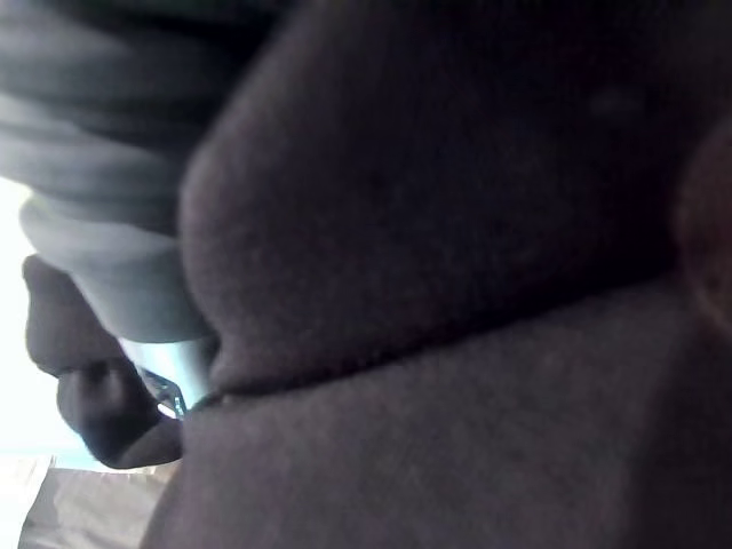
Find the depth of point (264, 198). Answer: Approximately 54 millimetres.
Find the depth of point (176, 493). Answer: Approximately 68 millimetres.
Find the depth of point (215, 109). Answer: Approximately 64 millimetres.
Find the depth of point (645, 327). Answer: Approximately 51 millimetres.
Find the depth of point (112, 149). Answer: Approximately 69 millimetres.
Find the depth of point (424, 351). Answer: Approximately 60 millimetres.
